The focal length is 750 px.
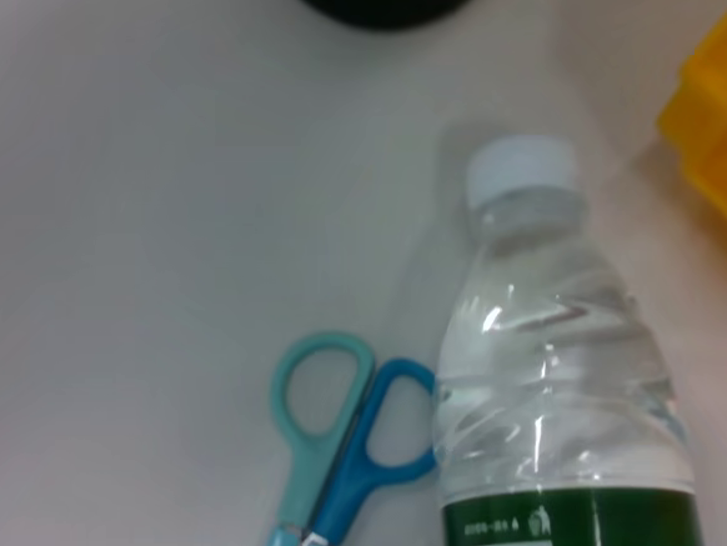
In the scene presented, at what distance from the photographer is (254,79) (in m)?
0.246

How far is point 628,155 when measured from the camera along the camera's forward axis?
239 mm

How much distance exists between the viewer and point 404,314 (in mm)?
225

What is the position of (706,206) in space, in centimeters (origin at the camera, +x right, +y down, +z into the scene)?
(10.6, -2.1, 23.4)

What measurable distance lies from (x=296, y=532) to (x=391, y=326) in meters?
0.063

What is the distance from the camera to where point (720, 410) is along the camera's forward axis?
217 mm

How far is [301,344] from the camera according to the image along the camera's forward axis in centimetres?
22.2

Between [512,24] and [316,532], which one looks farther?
[512,24]

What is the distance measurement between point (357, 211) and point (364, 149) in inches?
0.83

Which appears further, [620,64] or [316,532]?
[620,64]

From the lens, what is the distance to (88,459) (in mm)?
214

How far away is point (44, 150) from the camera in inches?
9.43

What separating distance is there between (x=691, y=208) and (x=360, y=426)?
0.402ft

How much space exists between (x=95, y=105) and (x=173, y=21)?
0.038 metres

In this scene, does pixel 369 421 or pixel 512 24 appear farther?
pixel 512 24

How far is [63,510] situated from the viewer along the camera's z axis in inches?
8.27

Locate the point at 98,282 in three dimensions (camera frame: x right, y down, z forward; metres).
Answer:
(-0.079, 0.003, 0.228)

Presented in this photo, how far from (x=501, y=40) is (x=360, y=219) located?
78mm

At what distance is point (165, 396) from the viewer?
0.218 meters

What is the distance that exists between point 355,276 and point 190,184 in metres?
0.059

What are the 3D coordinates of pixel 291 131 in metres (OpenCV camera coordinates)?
(-0.023, -0.045, 0.241)

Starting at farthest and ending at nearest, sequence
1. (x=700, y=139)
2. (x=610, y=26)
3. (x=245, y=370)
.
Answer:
(x=610, y=26)
(x=245, y=370)
(x=700, y=139)

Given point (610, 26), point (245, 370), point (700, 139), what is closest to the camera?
point (700, 139)
